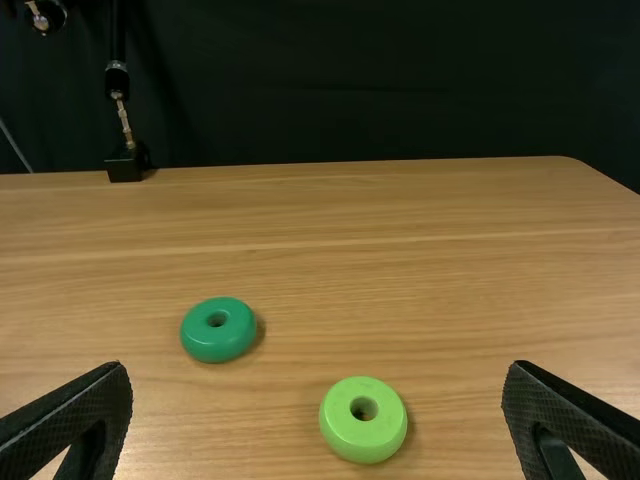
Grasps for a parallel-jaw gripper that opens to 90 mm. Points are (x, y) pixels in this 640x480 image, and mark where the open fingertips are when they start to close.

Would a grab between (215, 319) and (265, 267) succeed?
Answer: No

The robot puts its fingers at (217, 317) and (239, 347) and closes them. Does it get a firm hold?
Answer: No

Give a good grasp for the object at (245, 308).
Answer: [[168, 348], [269, 323]]

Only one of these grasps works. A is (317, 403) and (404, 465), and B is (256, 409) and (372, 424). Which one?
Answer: A

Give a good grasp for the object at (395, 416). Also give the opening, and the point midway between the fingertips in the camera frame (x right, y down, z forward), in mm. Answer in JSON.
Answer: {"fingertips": [[303, 416], [422, 436]], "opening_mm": 74, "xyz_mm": [30, 115, 240]}

